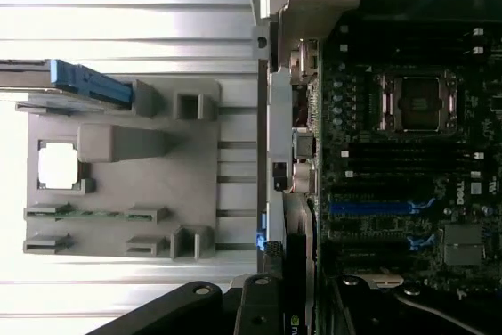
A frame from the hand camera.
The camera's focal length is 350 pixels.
(1) What's the distance from my viewpoint to the processor socket @ 418,99? Report lengths in centimetres. Return JSON.
Solution: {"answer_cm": 39.1}
(2) is the processor socket @ 418,99 thinner than 6 centimeters across
Return JSON.
Solution: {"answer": false}
